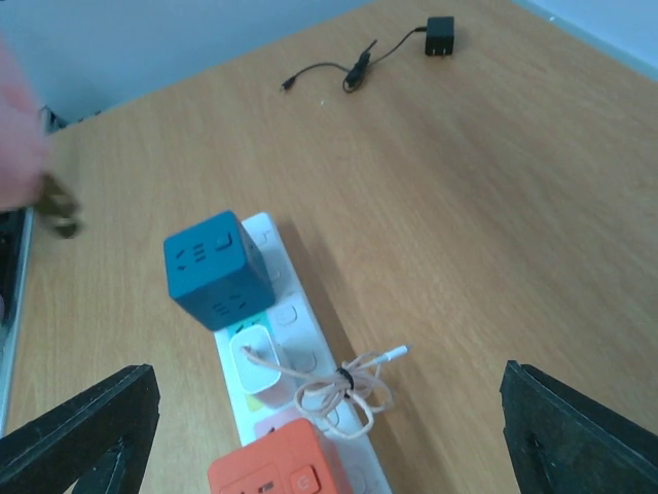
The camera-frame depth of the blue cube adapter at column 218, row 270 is twenty-eight centimetres.
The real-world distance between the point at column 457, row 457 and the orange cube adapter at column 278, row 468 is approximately thirteen centimetres.
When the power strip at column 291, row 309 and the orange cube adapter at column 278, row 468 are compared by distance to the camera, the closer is the orange cube adapter.
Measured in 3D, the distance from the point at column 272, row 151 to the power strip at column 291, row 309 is twenty-three centimetres.
